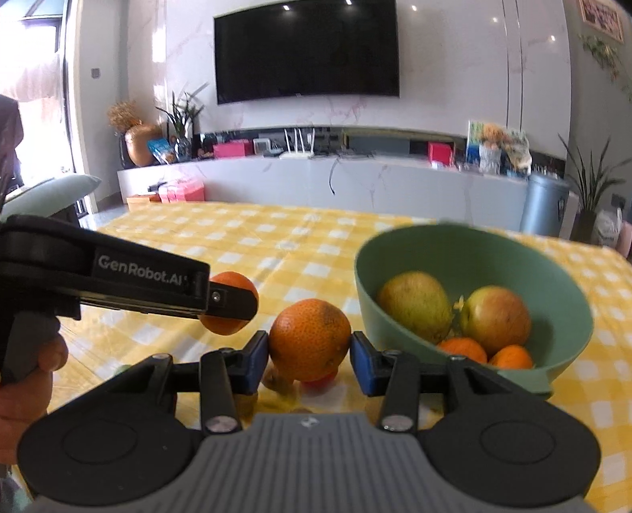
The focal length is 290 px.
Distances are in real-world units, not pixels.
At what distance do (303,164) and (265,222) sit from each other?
1288 millimetres

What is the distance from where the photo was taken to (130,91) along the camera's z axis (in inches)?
80.28

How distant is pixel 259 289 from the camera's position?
13.09 inches

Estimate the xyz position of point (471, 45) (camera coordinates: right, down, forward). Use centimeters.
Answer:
(94.7, -129.0, 129.7)

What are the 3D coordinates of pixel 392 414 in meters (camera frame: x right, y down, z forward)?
(0.018, 0.036, 0.061)

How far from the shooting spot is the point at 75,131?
70.80 inches

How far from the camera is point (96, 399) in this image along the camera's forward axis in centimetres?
5.3

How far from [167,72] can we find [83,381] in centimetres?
253.5

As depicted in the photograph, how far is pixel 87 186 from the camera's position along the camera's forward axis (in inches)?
27.66

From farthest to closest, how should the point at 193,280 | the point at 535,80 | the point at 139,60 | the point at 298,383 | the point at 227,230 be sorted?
the point at 139,60 → the point at 535,80 → the point at 227,230 → the point at 298,383 → the point at 193,280

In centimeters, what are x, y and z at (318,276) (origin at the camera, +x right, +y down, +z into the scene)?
(0.2, 2.4, 35.5)

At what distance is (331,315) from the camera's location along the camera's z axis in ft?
0.445

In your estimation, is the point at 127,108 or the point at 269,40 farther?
the point at 127,108

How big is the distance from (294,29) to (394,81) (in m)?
0.707

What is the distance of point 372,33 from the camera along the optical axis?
1.372 meters

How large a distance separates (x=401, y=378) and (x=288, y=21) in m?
2.049

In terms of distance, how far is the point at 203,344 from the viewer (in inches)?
9.86

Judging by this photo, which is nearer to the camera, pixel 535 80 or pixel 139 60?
pixel 535 80

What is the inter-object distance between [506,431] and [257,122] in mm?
2172

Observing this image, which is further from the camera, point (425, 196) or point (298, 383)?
point (425, 196)

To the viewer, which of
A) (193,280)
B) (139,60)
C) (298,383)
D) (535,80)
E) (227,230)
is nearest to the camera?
(193,280)

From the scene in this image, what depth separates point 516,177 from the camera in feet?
4.755

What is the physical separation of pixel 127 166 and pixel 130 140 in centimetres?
31.1
